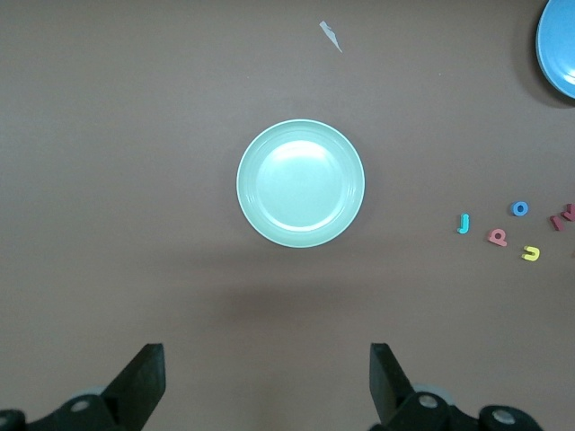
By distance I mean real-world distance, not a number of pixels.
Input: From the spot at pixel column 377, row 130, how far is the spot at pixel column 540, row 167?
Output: roughly 28.1 cm
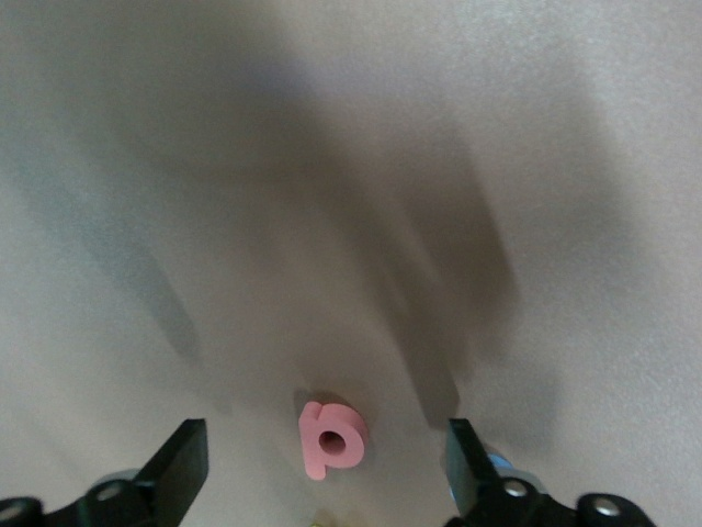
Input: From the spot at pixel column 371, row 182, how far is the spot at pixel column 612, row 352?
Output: roughly 8.9 cm
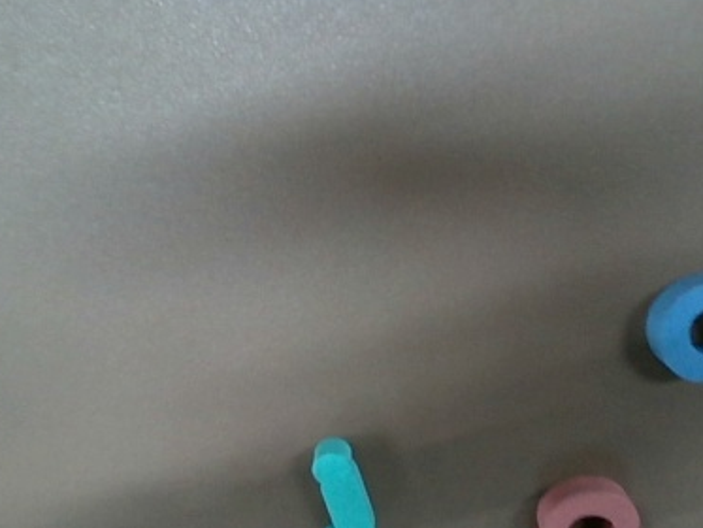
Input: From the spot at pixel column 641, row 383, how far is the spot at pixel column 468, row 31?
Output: roughly 9.2 cm
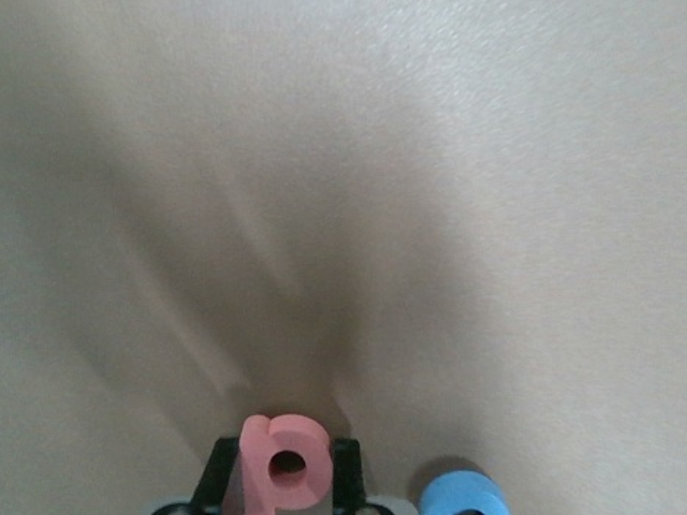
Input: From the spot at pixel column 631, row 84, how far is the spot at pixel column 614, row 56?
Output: roughly 0.8 cm
